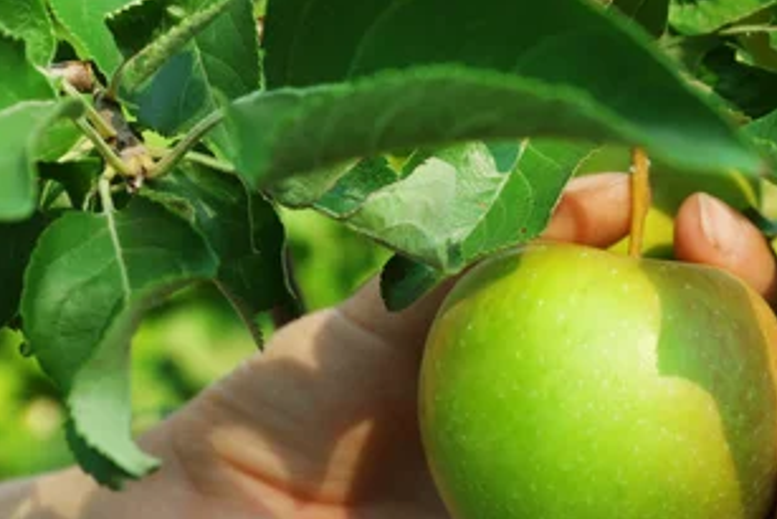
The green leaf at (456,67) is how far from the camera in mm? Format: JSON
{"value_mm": 422}
